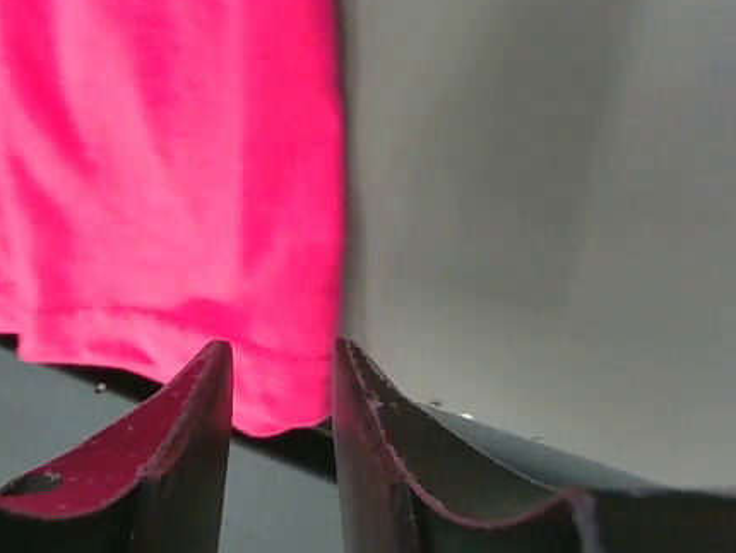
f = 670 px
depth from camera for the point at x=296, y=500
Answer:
Approximately 22.0cm.
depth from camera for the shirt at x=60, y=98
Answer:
Approximately 17.6cm.
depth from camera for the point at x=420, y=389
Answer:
Approximately 18.2cm.
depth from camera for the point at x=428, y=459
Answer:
Approximately 8.5cm.
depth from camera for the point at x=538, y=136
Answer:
Approximately 14.1cm.
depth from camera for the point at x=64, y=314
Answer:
Approximately 20.4cm.
